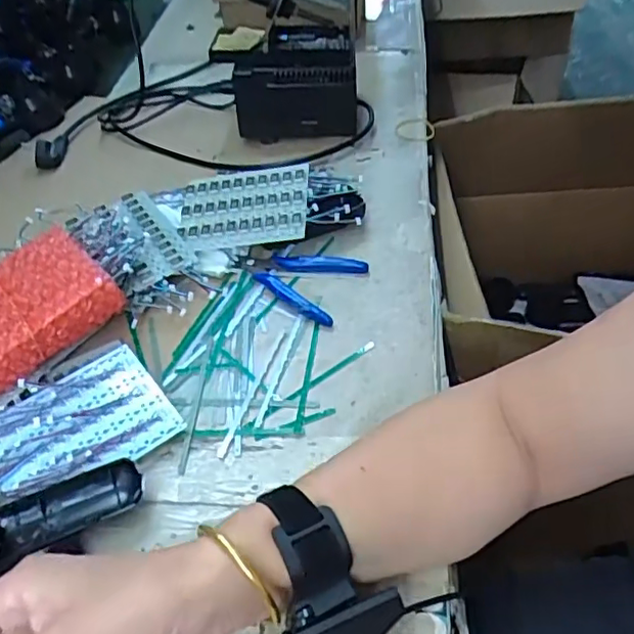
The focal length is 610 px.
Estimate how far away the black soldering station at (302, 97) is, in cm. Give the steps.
Edge pixels: (235, 97), (356, 97)
True span ~ 14.0 cm
Apparent span = 356 - 235 = 121 px
Depth = focal length * true span / apparent span = 610 * 14.0 / 121 = 70.6 cm
